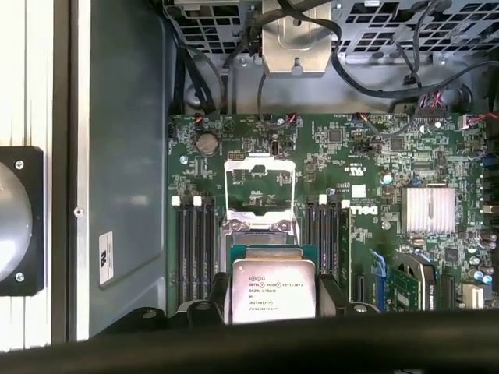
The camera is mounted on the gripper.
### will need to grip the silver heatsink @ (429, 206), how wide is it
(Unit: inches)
1.9 in.

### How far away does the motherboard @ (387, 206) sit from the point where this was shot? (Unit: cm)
29.3 cm.

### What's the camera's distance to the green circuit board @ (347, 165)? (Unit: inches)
11.6 in.

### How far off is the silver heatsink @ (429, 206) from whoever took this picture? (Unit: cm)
28.1 cm.

